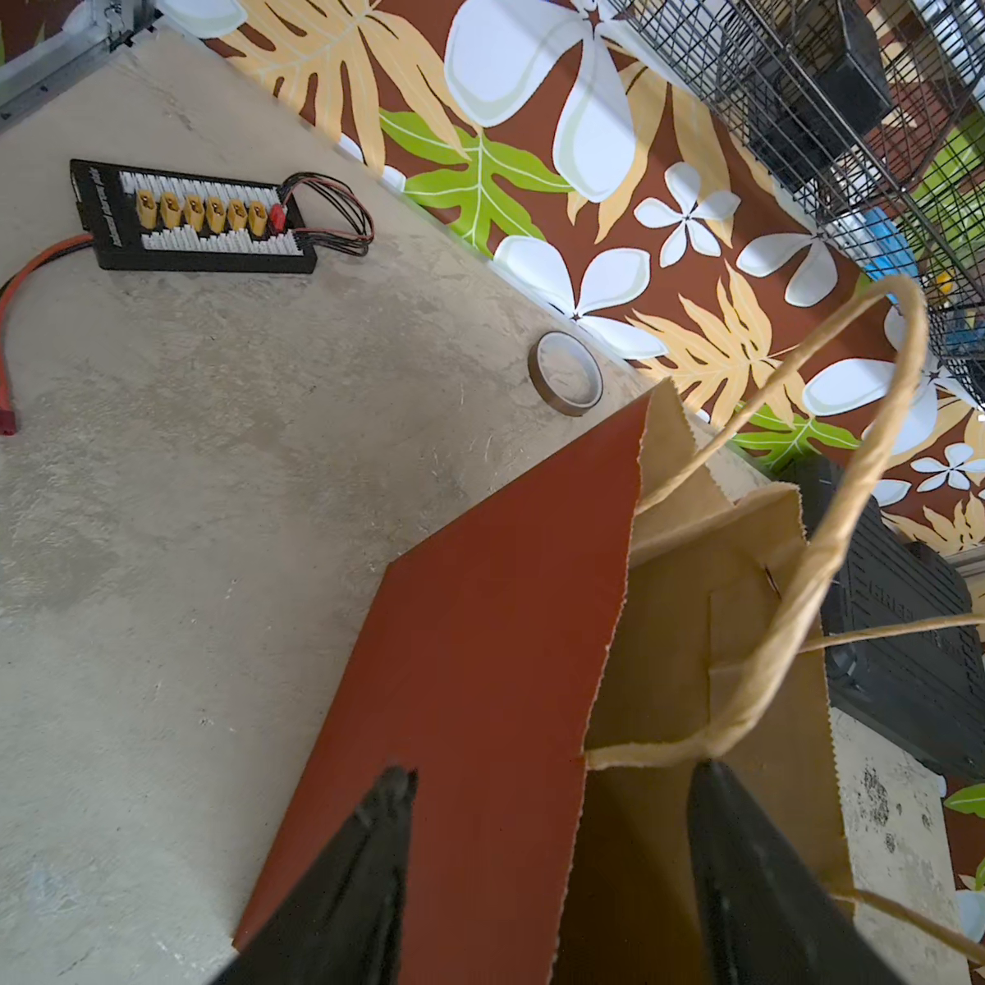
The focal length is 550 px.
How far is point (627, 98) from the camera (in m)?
0.473
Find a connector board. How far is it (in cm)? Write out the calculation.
Pixel: (167, 220)
Edges: (191, 270), (193, 174)
Apparent span = √((193 − 191)² + (270 − 174)²) = 96 px
Actual span ≈ 7.0 cm
Distance = focal length × actual span / apparent span = 550 × 7.0 / 96 = 40.1 cm
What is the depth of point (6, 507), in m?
0.290
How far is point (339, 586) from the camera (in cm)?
37.4
